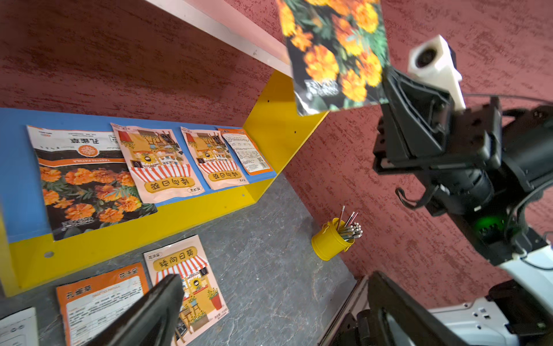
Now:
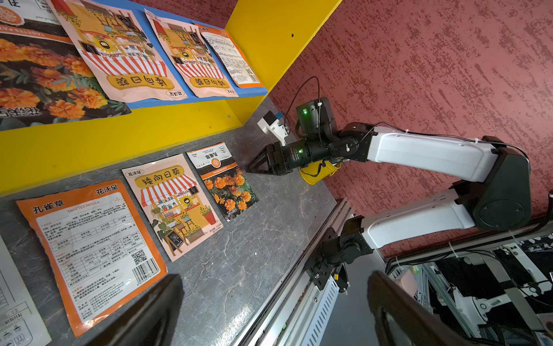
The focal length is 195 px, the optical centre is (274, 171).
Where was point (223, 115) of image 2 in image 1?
[237, 195]
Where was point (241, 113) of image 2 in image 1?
[254, 192]
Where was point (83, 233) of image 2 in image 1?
[100, 319]
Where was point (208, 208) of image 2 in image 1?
[215, 290]
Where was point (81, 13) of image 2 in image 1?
[136, 138]
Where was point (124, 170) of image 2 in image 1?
[146, 254]
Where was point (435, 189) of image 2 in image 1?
[467, 270]
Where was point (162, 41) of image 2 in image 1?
[190, 148]
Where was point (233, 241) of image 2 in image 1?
[237, 330]
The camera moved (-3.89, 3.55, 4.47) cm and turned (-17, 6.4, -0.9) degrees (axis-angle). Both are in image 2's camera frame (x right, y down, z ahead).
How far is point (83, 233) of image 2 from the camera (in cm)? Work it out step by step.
Match in image 1: (100, 319)
Lens distortion: small, but non-square pixels can throw off triangulation
Estimated depth ~ 26.8 cm
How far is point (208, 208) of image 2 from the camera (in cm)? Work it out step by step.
Match in image 1: (215, 290)
Lens distortion: small, but non-square pixels can throw off triangulation
Estimated depth ~ 40.7 cm
